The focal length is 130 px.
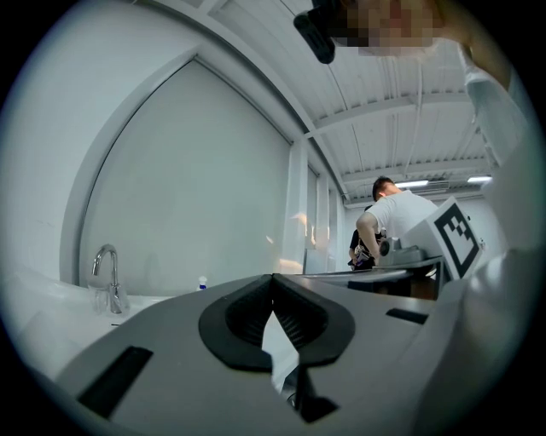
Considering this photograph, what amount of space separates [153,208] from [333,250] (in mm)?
2697

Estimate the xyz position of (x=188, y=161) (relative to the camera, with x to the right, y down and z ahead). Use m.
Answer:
(-0.473, -0.314, 0.633)

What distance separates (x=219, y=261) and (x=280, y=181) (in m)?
0.958

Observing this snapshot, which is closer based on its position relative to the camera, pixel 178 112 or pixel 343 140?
pixel 178 112

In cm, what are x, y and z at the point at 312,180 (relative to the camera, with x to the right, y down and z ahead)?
(69.3, -59.9, 204.6)

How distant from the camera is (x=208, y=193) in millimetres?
730

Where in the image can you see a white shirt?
(397, 213)

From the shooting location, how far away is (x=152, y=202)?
0.488 m

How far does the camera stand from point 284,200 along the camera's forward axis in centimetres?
136.5

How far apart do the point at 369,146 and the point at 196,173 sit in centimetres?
240.1

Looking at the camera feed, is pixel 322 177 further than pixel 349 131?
Yes

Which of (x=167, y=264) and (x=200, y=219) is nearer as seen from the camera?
(x=167, y=264)

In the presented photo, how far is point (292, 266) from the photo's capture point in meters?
1.199

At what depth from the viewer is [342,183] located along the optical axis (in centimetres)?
251.8

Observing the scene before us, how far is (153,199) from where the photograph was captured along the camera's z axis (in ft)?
1.608

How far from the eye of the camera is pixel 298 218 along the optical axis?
4.214ft

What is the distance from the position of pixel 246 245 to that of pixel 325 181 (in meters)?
1.836

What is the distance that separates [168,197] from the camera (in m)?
0.551
